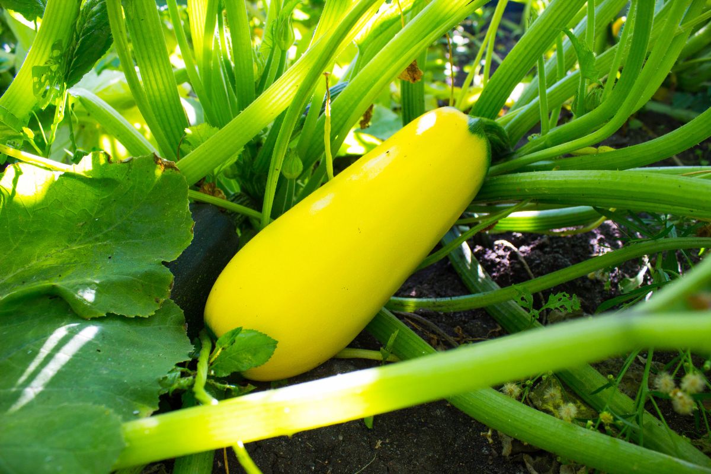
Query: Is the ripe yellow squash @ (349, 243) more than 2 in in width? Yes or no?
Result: Yes
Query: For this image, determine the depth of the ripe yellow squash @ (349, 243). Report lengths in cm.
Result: 63.9
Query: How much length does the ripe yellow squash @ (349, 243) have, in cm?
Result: 24.7
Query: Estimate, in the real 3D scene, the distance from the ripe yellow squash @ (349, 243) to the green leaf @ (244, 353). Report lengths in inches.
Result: 4.4
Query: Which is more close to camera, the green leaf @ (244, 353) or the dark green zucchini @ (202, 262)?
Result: green leaf
